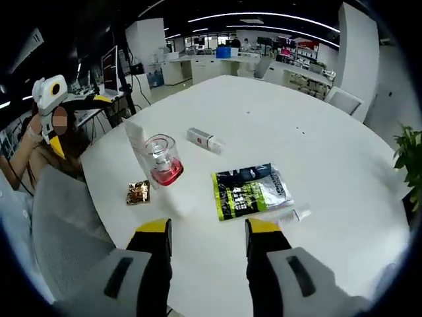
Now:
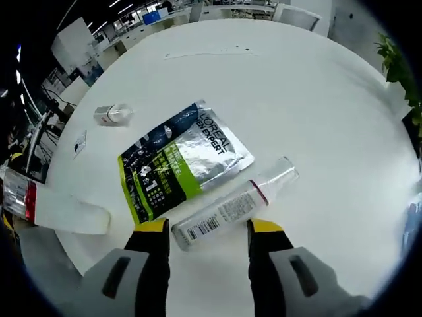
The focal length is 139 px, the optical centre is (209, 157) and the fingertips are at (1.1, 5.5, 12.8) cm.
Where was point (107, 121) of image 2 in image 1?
[202, 143]
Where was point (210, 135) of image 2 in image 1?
[276, 184]
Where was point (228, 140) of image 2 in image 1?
[284, 190]
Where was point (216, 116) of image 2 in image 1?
[280, 175]
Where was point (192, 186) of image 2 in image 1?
[263, 206]
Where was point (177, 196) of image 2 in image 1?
[254, 209]
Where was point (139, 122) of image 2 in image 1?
[228, 156]
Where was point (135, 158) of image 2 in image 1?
[228, 179]
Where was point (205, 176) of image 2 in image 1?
[270, 203]
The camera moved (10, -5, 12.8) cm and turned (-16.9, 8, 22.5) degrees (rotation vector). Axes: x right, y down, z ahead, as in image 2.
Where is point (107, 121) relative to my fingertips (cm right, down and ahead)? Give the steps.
In image 1: (202, 143)
Lens distortion: too large to triangulate
Depth: about 21.7 cm
Right of the camera: about -20.5 cm
Down from the camera: about -7.4 cm
From the fingertips = (right, down, depth) - fingertips = (-20.5, -7.4, 21.7) - (1.1, 5.5, 12.8) = (-21.6, -12.9, 8.9) cm
If I closed now, would that point be between the fingertips? no
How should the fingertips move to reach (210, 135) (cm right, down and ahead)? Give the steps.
In image 1: (276, 184)
Lens distortion: too large to triangulate
Depth: about 16.1 cm
Right of the camera = (x - centre x) * depth / focal length = (210 - 209) * 16.1 / 139 = 0.1 cm
Down from the camera = (y - centre y) * depth / focal length = (135 - 157) * 16.1 / 139 = -2.5 cm
From the fingertips = (right, down, depth) - fingertips = (0.1, -2.5, 16.1) - (1.1, 5.5, 12.8) = (-1.0, -8.0, 3.3) cm
If I closed now, would that point be between the fingertips? no
